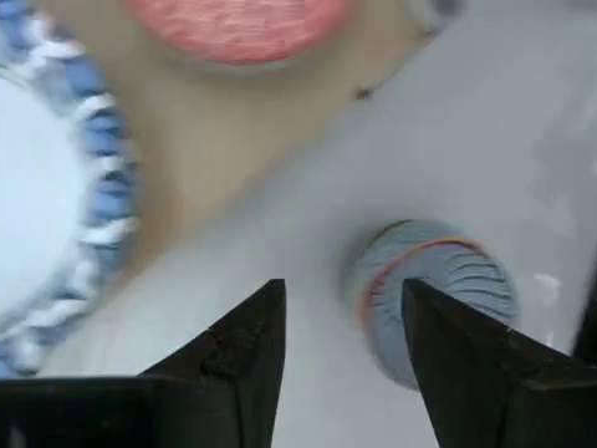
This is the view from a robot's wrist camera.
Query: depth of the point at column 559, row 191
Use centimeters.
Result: Approximately 43.8 cm
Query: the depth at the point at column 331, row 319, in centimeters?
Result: Approximately 40.6 cm
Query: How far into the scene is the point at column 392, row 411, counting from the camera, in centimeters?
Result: Approximately 41.8 cm
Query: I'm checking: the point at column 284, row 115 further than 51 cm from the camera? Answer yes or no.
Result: No
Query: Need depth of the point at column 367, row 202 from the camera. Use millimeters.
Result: Approximately 409 mm
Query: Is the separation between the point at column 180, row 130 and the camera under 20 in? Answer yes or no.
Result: Yes
